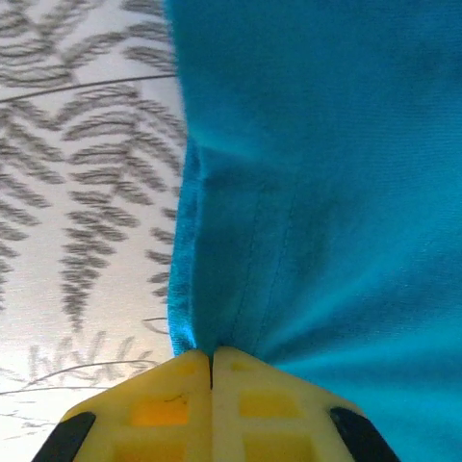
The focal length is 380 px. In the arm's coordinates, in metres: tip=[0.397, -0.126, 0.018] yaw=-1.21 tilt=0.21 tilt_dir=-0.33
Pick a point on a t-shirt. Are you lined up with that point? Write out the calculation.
T-shirt: pixel (346, 192)
Where the gripper would land: (211, 364)
Gap right in the image ≈ 0.031 m
Gap up in the image ≈ 0.043 m
Image right, in the arm's axes = (cos(yaw), sin(yaw)) = (cos(-1.21), sin(-1.21)) = (0.353, -0.936)
Image up, in the arm's axes = (-sin(yaw), cos(yaw)) = (0.936, 0.353)
Move = gap right * image right + gap up * image up = 0.031 * (0.353, -0.936) + 0.043 * (0.936, 0.353) = (0.051, -0.014) m
Goal = tip + move = (0.397, -0.126) + (0.051, -0.014) = (0.448, -0.140) m
Length of the move = sqrt(0.051^2 + (-0.014)^2) = 0.053 m
Lined up (within 0.02 m)? 0.053 >= 0.02, so no
